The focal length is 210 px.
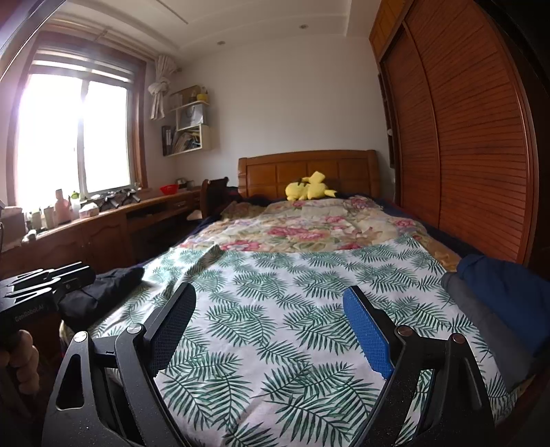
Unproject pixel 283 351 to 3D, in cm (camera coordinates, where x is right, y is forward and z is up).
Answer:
(2.8, 37.3, -24.9)

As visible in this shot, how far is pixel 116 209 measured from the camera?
1.216 m

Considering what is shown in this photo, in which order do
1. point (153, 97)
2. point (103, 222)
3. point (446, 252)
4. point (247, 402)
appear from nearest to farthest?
point (247, 402)
point (446, 252)
point (103, 222)
point (153, 97)

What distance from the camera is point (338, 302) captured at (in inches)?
20.35

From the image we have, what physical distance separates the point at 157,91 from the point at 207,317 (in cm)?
226.3

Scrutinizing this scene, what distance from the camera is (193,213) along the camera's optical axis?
1955 millimetres

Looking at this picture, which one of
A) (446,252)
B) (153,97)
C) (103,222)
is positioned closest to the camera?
(446,252)

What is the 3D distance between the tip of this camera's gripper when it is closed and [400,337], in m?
0.083

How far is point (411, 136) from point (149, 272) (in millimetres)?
1787

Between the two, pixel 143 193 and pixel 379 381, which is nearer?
pixel 379 381

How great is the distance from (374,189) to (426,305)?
5.598 feet

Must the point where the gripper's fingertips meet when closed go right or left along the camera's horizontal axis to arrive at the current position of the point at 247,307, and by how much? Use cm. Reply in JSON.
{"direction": "left", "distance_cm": 6.0}

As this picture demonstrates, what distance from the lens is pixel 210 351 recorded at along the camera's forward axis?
37.0 cm

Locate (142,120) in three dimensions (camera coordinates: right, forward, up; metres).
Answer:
(-1.325, 1.708, 1.125)

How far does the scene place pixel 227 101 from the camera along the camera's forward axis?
6.722 ft

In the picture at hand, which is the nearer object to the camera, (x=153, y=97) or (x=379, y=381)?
(x=379, y=381)

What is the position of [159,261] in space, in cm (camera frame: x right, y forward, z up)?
(-51.4, 88.9, -15.5)

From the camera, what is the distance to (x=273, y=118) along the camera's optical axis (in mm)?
2011

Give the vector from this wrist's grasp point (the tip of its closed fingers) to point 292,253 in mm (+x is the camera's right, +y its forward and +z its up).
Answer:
(95, 766, -72)

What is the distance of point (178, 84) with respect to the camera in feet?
6.758

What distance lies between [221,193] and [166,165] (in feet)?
3.124

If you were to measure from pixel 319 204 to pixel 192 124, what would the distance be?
5.205ft

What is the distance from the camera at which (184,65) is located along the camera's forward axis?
1.961 metres

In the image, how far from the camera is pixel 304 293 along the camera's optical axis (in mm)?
589

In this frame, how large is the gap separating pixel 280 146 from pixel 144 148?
144.3 centimetres

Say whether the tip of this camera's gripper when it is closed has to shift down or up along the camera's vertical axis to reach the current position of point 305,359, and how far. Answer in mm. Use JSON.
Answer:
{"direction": "down", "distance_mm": 215}
